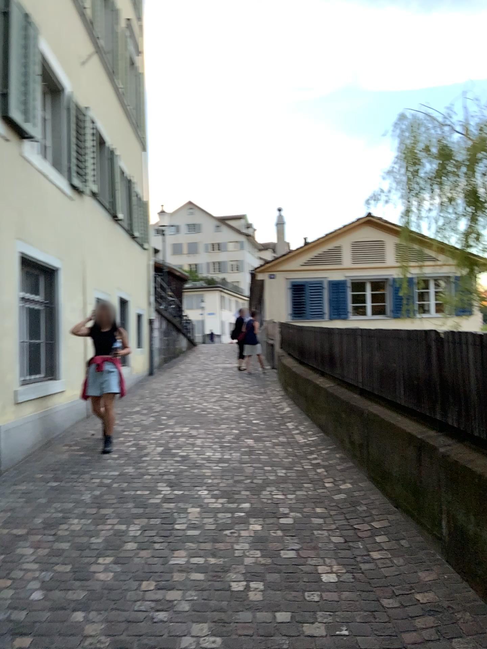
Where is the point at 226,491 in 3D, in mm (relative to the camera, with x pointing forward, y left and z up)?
(4406, 135, -1417)

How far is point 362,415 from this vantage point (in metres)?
4.75

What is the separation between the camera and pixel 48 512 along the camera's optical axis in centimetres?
398

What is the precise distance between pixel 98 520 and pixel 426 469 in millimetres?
2254

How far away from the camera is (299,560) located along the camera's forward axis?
10.5ft

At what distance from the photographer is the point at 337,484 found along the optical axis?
178 inches

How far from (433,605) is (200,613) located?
1.16m

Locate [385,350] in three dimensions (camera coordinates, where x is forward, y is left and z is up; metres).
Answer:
(4.30, -1.13, -0.26)

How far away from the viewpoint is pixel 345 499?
4168 mm

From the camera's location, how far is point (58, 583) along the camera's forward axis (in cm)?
294

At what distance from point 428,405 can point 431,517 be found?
0.68m

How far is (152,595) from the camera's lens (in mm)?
2818

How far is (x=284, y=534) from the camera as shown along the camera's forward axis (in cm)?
357

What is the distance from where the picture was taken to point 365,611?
268 cm

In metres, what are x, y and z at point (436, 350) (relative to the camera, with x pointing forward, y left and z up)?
(3.39, -1.21, -0.20)
